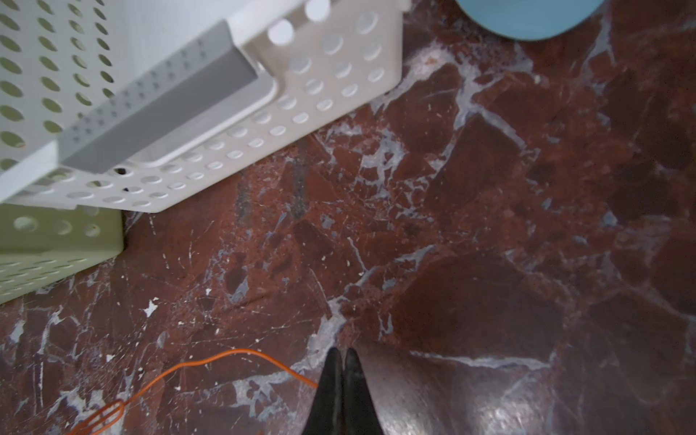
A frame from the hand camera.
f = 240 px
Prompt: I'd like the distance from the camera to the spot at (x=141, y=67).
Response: 20.4 centimetres

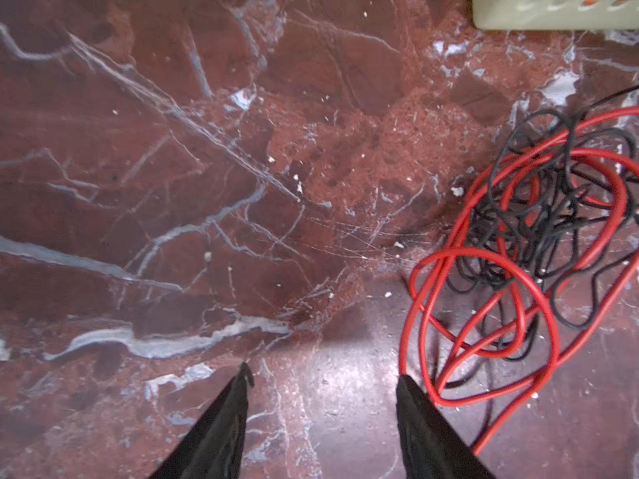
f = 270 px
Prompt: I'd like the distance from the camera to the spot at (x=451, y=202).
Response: 14.6 centimetres

